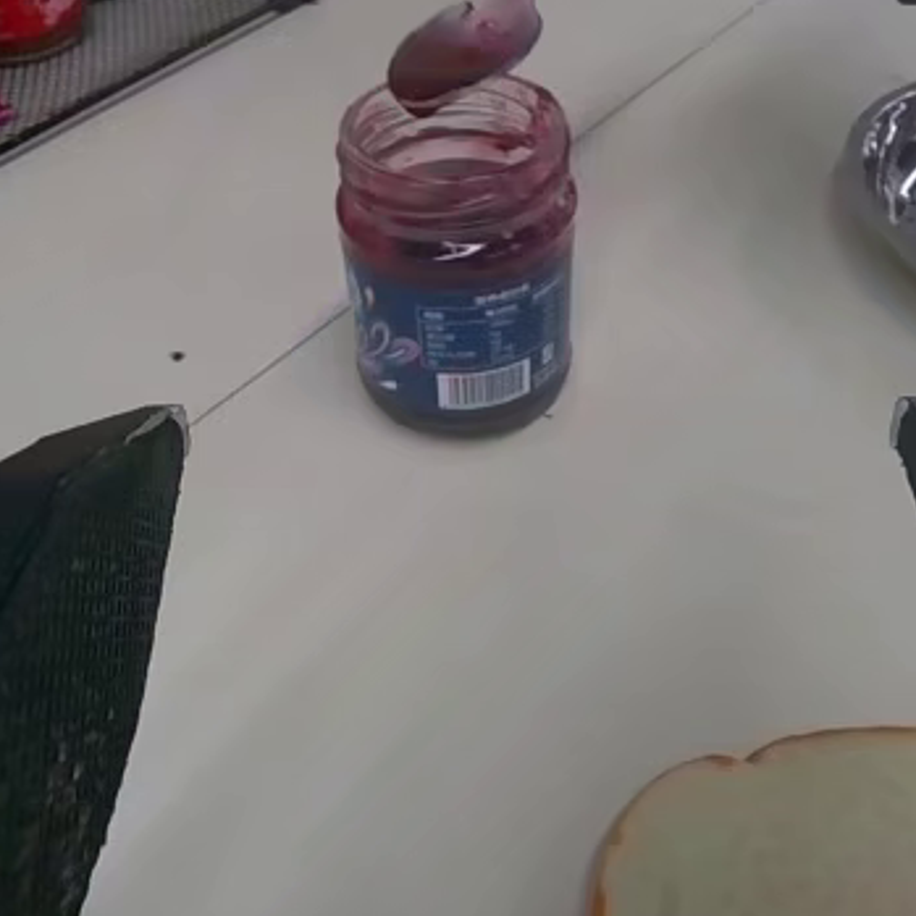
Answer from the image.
Planning a pinch grasp: is the jam narrower than the 12 cm finger gap? Answer yes or no.
Answer:
Yes
What length does the jam have?
Answer:
8.4 cm
How far is the jam from where the picture was taken?
Answer:
22.9 cm
